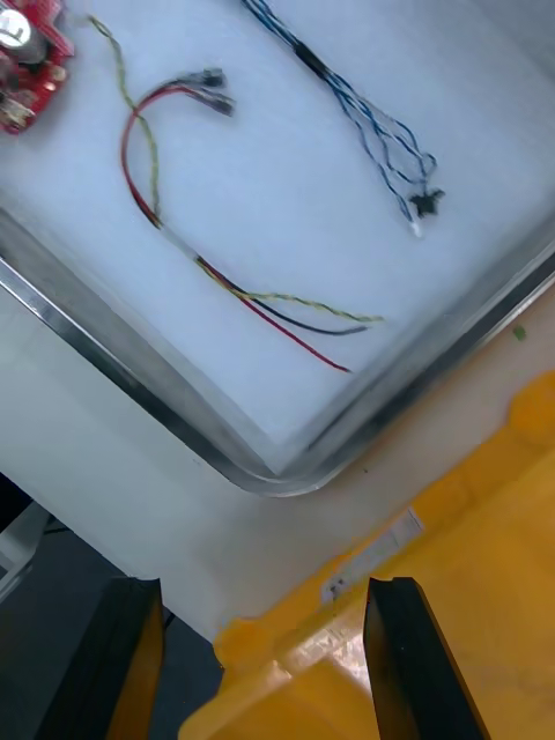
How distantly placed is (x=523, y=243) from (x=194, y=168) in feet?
0.53

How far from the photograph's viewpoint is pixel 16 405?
28.1 cm

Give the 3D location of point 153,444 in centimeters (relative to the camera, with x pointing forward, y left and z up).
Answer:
(27.6, 6.9, -4.5)

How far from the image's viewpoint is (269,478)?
0.24 meters

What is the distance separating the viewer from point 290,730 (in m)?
0.30

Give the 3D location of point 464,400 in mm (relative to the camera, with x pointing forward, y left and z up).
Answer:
(246, -106, -17)

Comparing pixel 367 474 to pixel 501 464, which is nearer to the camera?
pixel 501 464

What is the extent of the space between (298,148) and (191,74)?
60mm

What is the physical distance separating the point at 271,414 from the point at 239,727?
196mm

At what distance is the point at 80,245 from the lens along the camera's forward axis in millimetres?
241

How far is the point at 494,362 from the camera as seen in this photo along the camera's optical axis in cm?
23.8

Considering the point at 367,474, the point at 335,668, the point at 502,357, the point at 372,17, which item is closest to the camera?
the point at 372,17

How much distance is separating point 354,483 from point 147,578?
0.16 m

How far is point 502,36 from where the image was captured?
0.20 metres

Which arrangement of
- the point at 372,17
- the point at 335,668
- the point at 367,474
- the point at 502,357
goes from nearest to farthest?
the point at 372,17 < the point at 502,357 < the point at 367,474 < the point at 335,668

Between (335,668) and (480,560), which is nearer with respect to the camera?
(480,560)

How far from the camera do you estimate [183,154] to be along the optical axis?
221 mm

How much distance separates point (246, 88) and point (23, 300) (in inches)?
5.82

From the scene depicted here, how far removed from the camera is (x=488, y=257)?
0.22 metres

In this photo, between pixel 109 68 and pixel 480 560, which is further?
pixel 480 560

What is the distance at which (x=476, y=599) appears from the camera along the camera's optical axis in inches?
10.86

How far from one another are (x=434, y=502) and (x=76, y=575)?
1.07 metres

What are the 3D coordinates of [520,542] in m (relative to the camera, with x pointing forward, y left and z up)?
(0.262, -0.147, -0.101)
